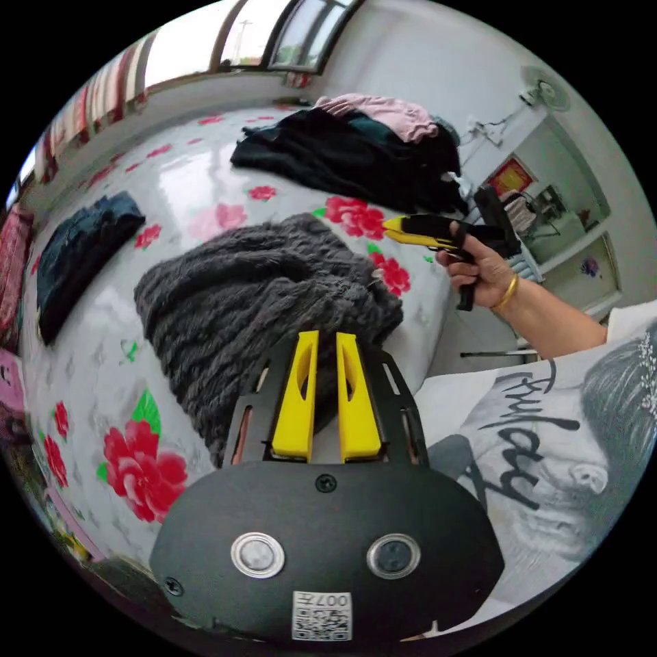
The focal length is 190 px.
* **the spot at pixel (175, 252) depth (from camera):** 29 cm
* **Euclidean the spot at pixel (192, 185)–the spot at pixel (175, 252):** 30 cm
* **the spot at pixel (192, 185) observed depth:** 37 cm
